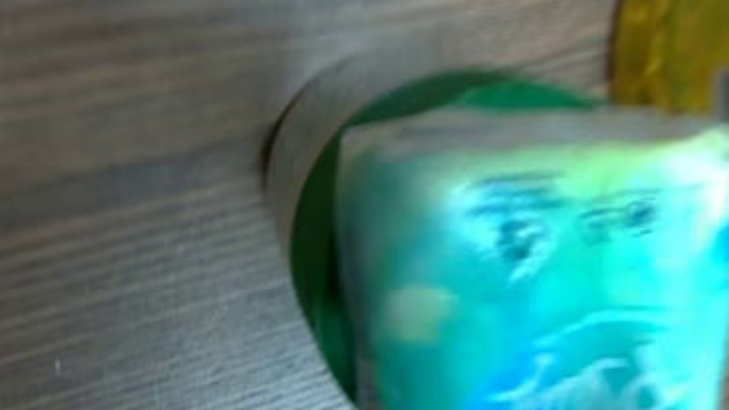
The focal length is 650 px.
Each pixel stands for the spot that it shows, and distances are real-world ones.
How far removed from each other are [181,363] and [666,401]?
0.138 meters

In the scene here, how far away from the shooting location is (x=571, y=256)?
2.92 inches

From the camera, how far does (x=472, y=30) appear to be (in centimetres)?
17.7

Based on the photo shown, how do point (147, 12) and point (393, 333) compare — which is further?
point (147, 12)

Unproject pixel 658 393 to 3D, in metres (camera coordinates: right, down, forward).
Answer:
(0.040, 0.025, 0.081)

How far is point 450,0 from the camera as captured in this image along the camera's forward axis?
0.174 m

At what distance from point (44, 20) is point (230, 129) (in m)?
0.044

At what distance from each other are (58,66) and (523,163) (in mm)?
126

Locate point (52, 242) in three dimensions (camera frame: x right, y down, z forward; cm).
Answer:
(-7.5, 1.0, 16.9)

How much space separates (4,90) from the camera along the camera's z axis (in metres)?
0.160

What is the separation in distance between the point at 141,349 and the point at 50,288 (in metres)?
0.027

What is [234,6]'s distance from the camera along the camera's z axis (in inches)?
6.50

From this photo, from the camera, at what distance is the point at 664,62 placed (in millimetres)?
165

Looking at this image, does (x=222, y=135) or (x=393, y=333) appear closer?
(x=393, y=333)

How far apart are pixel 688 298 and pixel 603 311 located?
0.042 ft

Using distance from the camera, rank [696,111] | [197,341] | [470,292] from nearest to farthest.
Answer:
1. [470,292]
2. [696,111]
3. [197,341]

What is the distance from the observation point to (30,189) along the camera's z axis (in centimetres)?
16.6

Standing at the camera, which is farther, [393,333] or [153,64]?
[153,64]

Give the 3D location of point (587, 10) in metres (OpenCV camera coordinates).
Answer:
(0.064, -0.056, 0.183)

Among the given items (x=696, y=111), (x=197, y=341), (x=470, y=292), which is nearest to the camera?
(x=470, y=292)

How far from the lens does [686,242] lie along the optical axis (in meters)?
0.076

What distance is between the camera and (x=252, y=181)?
0.176m

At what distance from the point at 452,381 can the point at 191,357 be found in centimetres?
12.5
